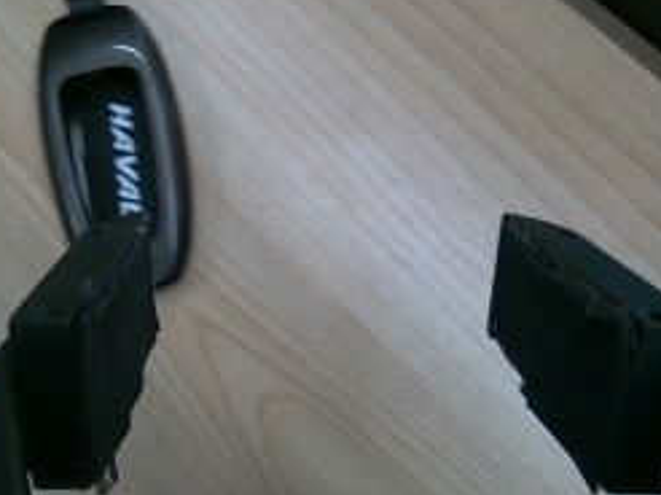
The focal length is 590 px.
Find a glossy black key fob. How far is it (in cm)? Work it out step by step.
Pixel: (108, 111)
Opposite edges: (49, 162), (180, 135)
Size in pixels = √((180 - 49)² + (162 - 135)²) = 134 px
Actual size ≈ 3.9 cm
Distance = focal length × actual size / size in pixels = 590 × 3.9 / 134 = 17.2 cm
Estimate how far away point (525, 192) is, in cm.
18.1
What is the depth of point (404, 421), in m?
0.167
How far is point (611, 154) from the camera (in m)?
0.183
